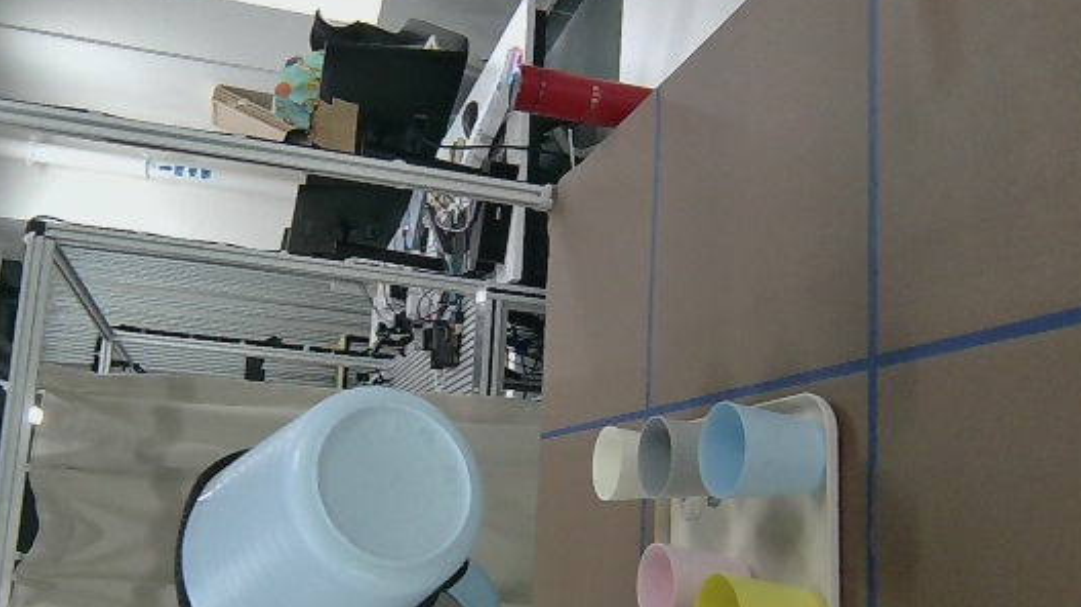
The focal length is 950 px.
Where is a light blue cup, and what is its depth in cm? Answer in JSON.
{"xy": [755, 452], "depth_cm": 70.9}
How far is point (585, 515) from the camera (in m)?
1.249
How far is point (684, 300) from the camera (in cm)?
103.3
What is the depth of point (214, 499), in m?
0.392
